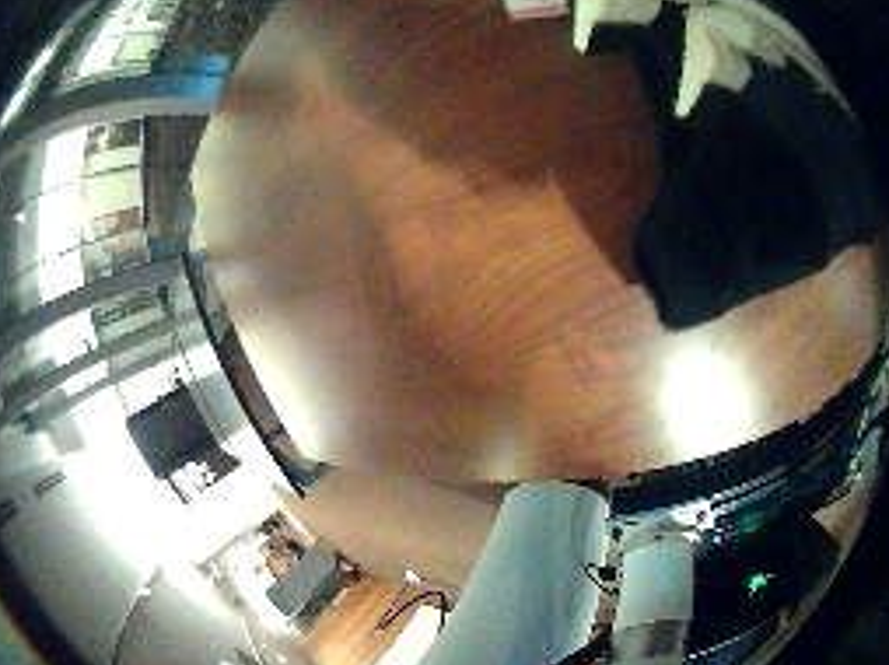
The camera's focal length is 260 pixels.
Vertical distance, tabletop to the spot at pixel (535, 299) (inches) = 0.0
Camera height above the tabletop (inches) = 6.1
